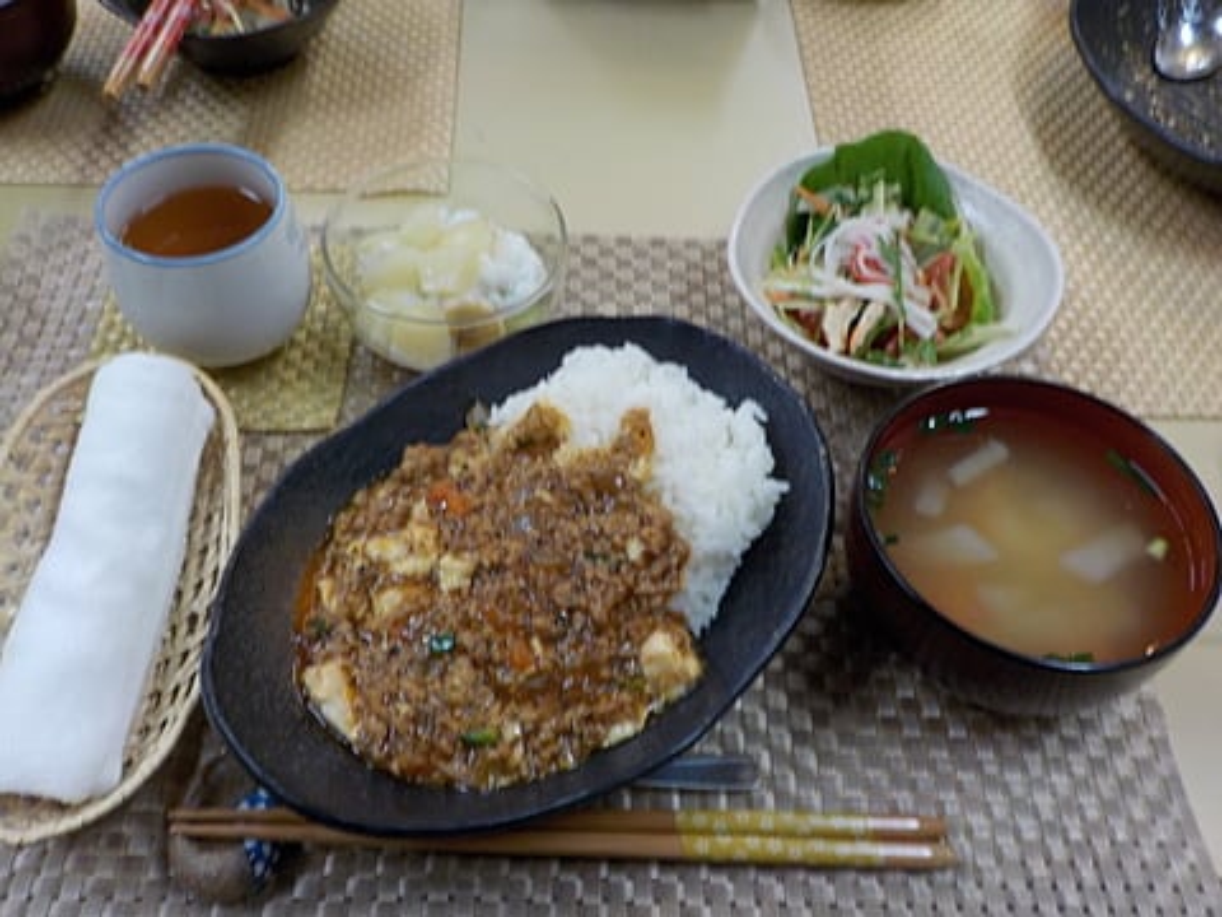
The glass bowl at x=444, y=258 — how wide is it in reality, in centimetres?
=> 9.3 centimetres
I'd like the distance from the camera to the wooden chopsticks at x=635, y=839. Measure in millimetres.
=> 517 millimetres
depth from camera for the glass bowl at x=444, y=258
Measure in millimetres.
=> 636 millimetres
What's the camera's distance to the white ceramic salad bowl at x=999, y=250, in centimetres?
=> 66.2 centimetres
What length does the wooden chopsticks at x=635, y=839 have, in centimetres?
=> 23.8 centimetres
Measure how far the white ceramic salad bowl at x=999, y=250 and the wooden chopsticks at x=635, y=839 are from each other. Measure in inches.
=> 11.2 inches
